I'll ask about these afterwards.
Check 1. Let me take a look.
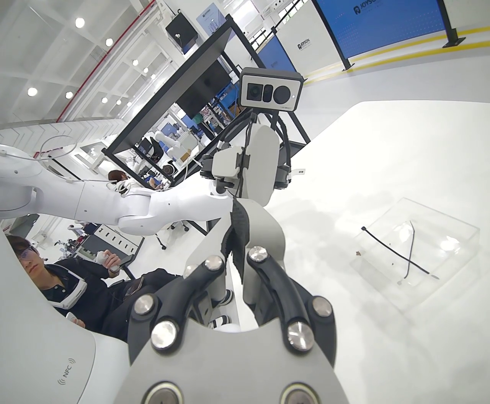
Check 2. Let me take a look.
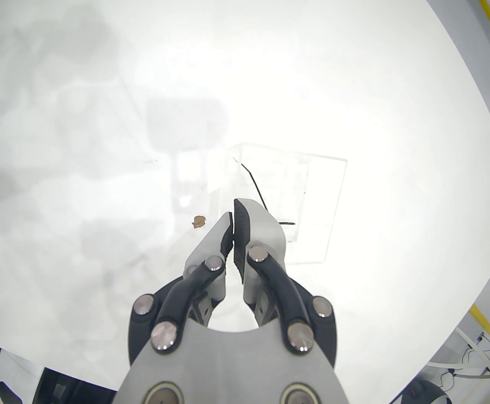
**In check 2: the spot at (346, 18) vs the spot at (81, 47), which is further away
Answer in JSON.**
{"result": "spot at (346, 18)"}

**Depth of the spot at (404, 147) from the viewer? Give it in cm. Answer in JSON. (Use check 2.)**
{"result_cm": 21.9}

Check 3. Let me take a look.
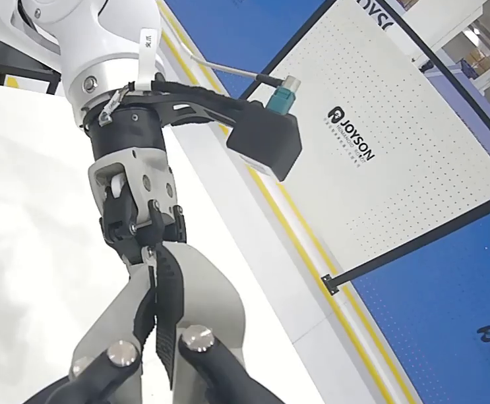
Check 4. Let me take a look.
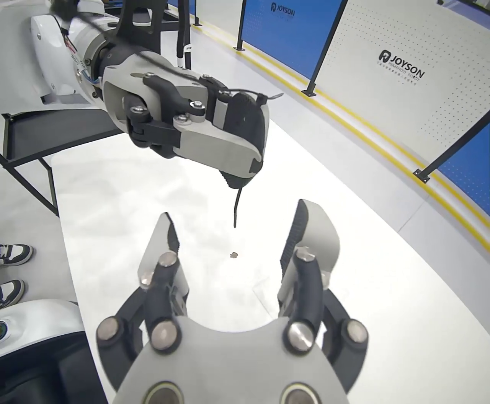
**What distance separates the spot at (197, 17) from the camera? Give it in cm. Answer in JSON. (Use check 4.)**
{"result_cm": 283.3}

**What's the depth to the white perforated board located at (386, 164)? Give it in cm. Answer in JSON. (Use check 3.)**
{"result_cm": 191.2}

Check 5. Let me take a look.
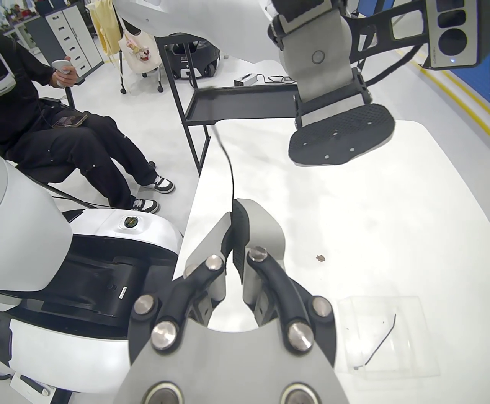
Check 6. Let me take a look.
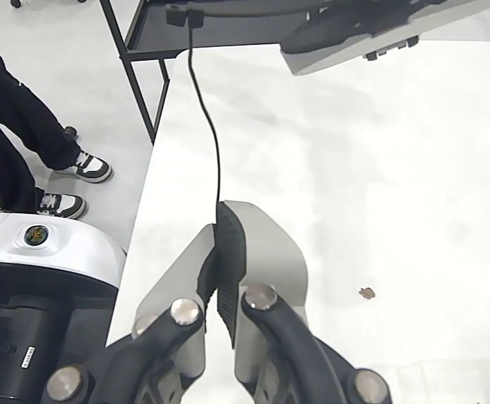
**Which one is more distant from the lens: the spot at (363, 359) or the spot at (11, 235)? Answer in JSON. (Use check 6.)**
{"result": "spot at (11, 235)"}

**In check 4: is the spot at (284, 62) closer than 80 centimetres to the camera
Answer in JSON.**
{"result": false}

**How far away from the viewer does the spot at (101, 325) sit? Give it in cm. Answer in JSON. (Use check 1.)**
{"result_cm": 88.9}

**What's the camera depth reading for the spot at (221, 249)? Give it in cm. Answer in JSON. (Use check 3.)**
{"result_cm": 60.3}

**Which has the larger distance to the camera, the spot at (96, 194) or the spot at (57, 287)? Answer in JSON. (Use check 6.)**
{"result": "spot at (96, 194)"}

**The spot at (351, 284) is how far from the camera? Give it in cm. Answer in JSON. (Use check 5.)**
{"result_cm": 27.6}

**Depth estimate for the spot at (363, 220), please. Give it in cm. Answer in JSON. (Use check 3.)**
{"result_cm": 197.1}

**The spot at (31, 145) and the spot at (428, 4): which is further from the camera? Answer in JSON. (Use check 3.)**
{"result": "spot at (428, 4)"}

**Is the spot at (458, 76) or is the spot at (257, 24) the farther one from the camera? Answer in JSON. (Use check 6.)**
{"result": "spot at (257, 24)"}

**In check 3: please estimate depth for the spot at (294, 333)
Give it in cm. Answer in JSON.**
{"result_cm": 163.9}

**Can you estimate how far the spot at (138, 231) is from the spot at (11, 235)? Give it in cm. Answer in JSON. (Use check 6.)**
{"result_cm": 41.6}

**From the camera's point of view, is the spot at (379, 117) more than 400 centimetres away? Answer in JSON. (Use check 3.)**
{"result": false}

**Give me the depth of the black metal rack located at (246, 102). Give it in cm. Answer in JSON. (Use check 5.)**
{"result_cm": 88.7}

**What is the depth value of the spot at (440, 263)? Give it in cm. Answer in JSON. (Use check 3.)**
{"result_cm": 181.7}

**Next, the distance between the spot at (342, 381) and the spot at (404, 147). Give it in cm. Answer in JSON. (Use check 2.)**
{"result_cm": 36.7}

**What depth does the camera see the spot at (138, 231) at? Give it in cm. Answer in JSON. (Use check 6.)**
{"result_cm": 34.1}

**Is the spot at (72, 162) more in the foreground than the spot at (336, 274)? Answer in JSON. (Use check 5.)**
{"result": false}

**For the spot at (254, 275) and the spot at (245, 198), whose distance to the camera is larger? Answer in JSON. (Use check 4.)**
{"result": "spot at (245, 198)"}

